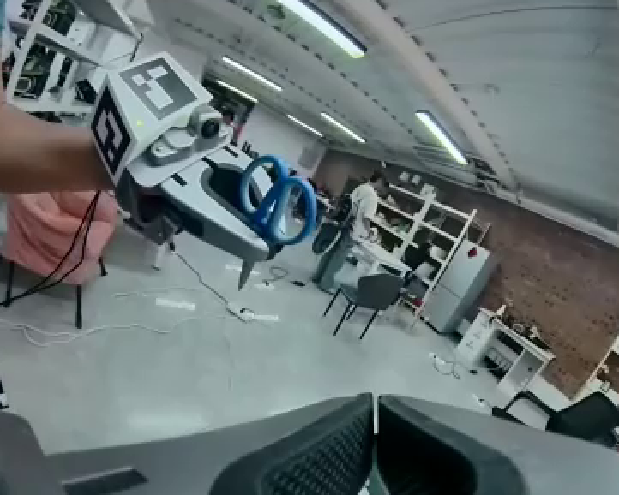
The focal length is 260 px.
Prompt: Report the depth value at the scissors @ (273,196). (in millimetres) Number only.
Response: 216

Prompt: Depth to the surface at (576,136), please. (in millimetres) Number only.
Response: 1819

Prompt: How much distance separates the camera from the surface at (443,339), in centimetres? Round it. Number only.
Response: 388

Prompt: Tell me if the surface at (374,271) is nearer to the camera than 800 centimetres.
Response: Yes

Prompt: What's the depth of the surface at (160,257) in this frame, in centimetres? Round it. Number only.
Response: 263

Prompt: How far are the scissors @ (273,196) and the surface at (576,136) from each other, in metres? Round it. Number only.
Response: 3.55

